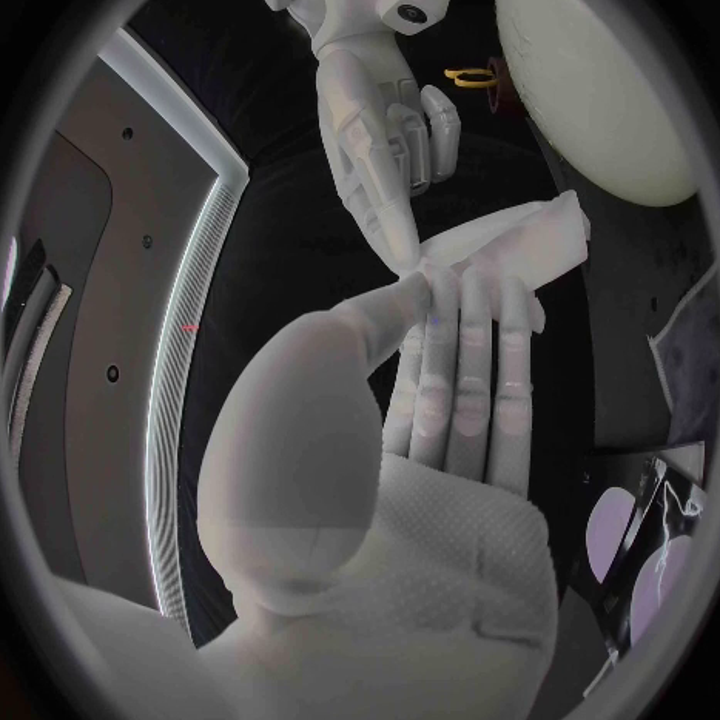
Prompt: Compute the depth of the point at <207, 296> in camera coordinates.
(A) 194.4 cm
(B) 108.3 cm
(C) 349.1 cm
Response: (B)

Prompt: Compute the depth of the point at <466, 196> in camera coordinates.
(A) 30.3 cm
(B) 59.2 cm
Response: (B)

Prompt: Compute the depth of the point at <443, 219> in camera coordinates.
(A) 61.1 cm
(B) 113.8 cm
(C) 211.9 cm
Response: (A)

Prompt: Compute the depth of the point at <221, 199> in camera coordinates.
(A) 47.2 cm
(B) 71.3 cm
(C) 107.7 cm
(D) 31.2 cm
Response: (C)

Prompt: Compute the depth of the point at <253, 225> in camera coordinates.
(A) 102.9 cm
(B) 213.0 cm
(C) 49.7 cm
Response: (A)

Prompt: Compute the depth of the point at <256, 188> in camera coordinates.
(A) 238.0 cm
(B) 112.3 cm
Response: (B)

